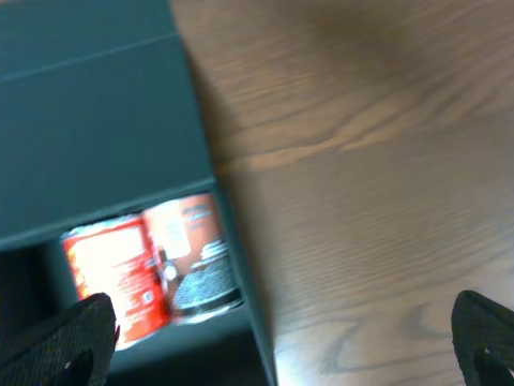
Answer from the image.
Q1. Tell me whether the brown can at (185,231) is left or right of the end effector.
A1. Left

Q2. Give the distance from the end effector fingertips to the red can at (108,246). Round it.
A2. 23 centimetres

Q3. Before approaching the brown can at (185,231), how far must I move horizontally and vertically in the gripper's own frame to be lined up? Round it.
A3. 8 centimetres to the left / 8 centimetres down

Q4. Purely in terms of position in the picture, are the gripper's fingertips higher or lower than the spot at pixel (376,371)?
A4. Higher

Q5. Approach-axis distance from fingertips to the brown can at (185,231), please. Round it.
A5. 17 centimetres

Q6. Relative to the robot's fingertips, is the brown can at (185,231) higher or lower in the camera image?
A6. Higher

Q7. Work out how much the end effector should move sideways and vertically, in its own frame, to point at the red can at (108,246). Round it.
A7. 14 centimetres to the left / 9 centimetres down

